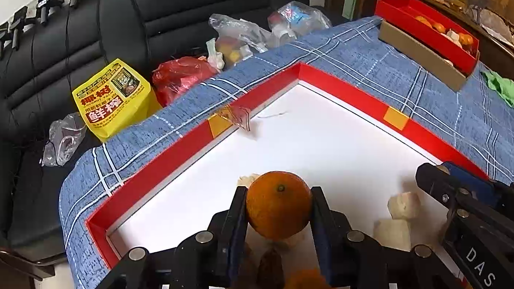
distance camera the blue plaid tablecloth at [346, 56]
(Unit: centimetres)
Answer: about 32.9 centimetres
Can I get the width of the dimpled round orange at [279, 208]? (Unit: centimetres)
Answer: about 3.0 centimetres
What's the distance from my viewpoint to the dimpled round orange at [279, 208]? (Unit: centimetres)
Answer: about 9.6 centimetres
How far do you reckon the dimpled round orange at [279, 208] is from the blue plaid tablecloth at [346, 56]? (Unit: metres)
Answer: about 0.303 metres
